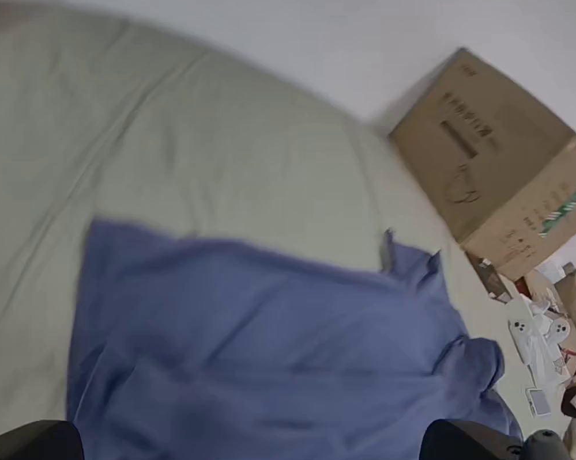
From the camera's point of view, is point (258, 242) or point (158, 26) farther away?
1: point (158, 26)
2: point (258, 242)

1

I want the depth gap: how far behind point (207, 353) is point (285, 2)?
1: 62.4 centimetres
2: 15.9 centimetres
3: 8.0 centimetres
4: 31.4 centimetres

1

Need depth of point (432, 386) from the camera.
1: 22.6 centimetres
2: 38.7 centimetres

2

